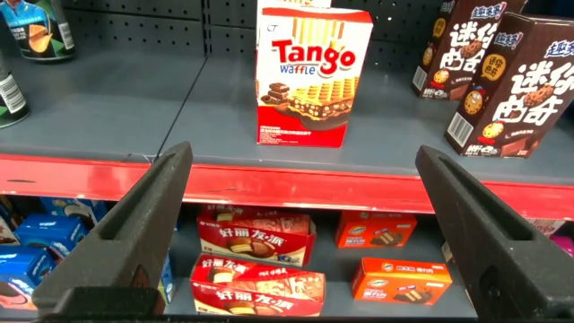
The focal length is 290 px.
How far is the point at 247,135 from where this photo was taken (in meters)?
0.34

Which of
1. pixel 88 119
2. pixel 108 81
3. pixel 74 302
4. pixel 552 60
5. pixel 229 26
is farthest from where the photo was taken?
pixel 229 26

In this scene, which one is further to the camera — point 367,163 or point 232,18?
point 232,18

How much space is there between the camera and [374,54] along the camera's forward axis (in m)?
0.51

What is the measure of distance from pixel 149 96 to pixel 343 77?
255mm

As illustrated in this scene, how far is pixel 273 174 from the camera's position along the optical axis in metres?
0.30

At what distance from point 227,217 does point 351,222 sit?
0.871 feet

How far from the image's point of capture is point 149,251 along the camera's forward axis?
8.1cm

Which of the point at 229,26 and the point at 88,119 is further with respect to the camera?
the point at 229,26

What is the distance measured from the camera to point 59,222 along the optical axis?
543mm

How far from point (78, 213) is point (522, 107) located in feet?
2.48

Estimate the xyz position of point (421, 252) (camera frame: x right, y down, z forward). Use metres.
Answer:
(0.319, 0.216, 0.693)

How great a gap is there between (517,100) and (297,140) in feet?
0.77

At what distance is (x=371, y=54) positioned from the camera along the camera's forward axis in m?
0.51

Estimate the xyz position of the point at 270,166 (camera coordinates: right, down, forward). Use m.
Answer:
(-0.015, 0.006, 0.305)

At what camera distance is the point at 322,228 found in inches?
28.20

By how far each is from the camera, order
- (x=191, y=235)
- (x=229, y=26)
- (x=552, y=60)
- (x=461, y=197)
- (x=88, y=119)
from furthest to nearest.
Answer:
(x=191, y=235) → (x=229, y=26) → (x=88, y=119) → (x=552, y=60) → (x=461, y=197)

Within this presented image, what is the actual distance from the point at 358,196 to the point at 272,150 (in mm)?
104

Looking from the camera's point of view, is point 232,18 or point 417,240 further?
point 417,240

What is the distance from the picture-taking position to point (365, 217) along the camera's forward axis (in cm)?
64.2

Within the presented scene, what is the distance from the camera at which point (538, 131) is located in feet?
1.09

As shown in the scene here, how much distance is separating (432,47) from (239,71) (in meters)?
0.29

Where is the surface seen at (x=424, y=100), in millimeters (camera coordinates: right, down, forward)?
(215, -94, 456)
